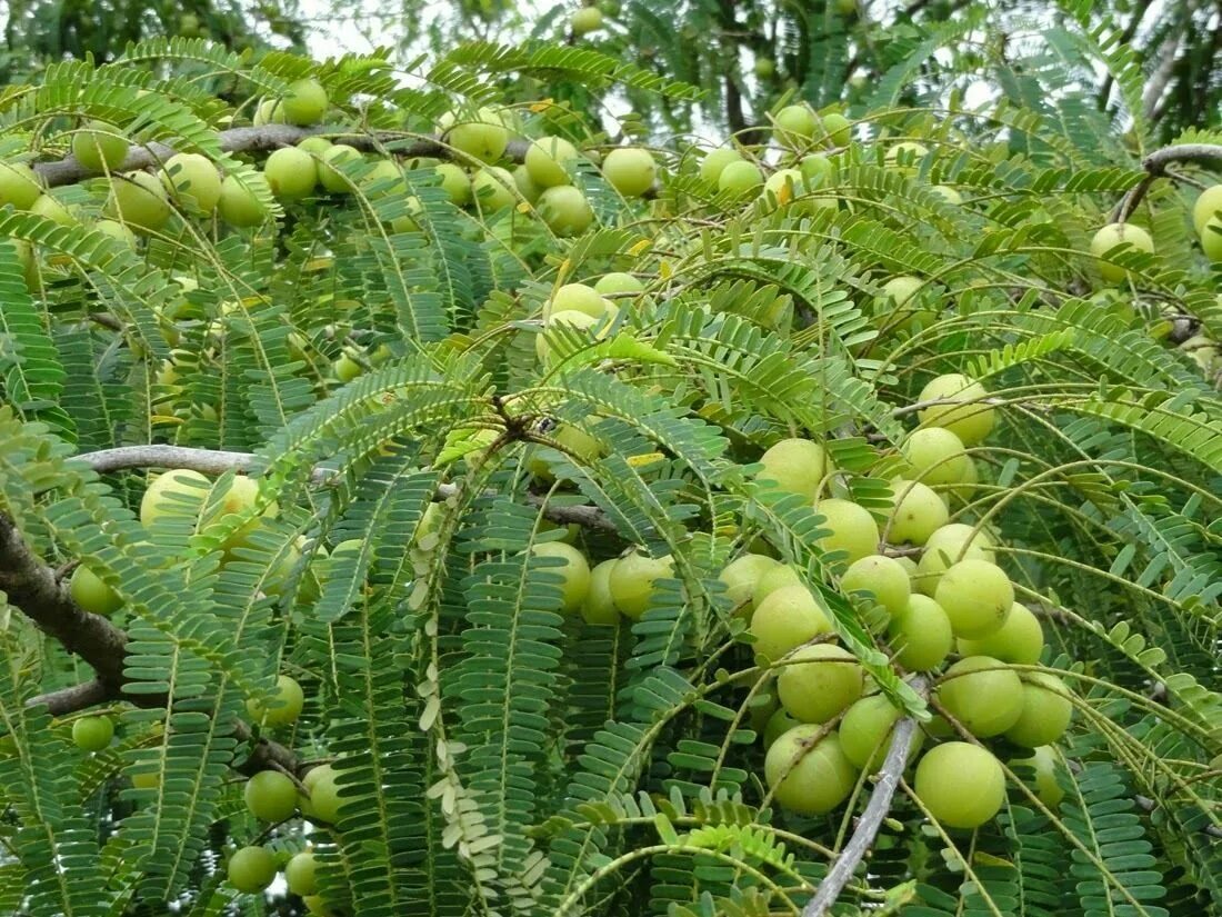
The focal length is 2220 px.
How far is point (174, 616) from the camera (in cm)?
78.5
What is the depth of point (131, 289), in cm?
104.9
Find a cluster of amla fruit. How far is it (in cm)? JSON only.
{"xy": [908, 625], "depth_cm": 83.3}
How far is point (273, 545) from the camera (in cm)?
86.1
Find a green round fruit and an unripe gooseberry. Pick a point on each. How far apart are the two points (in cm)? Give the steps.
Green round fruit: at (809, 770), depth ≈ 84.6 cm
Unripe gooseberry: at (961, 785), depth ≈ 82.1 cm
Gap across the image ≈ 5.4 cm
Depth gap = 84.6 - 82.1 = 2.5 cm
Straight-line distance = √(gap across the image² + depth gap²) = √(5.4² + 2.5²) = 6.0 cm
